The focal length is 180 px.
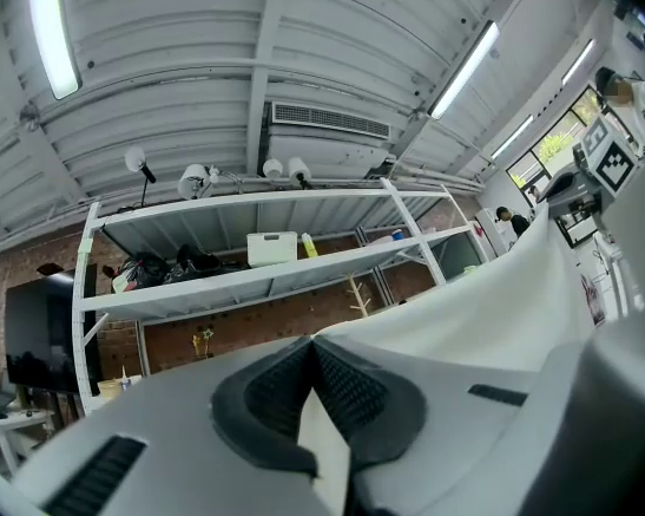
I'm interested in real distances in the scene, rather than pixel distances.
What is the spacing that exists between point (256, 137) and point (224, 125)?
33.3 cm

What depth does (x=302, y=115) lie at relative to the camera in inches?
45.43

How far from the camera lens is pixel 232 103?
1040mm

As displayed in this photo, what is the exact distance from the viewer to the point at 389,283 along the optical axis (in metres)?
1.71

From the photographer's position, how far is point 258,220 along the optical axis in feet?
3.38

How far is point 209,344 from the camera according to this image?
3.294 ft

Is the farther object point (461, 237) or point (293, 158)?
point (461, 237)

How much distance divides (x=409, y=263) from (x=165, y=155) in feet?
9.03

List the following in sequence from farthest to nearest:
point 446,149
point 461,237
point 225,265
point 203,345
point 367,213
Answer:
point 446,149
point 461,237
point 367,213
point 203,345
point 225,265

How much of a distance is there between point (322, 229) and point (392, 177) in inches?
55.69

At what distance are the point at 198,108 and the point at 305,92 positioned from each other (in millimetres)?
908

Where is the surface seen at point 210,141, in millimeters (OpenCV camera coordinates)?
(-1014, -1073, 1256)

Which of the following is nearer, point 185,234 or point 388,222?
point 185,234

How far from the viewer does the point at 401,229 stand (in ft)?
6.74

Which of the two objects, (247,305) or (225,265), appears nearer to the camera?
(225,265)

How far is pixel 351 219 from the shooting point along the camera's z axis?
58.70 inches

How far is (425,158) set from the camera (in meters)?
2.54

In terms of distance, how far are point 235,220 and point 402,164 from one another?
210.9 cm

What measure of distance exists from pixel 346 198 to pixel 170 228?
1098 mm

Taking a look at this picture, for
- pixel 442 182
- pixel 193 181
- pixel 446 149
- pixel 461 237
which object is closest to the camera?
pixel 193 181

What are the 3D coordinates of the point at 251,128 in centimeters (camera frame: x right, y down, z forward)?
(-55.4, -104.3, 115.5)

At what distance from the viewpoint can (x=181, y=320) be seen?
0.98 meters

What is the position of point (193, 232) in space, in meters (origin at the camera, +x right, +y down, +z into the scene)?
(-0.769, -0.152, 0.904)
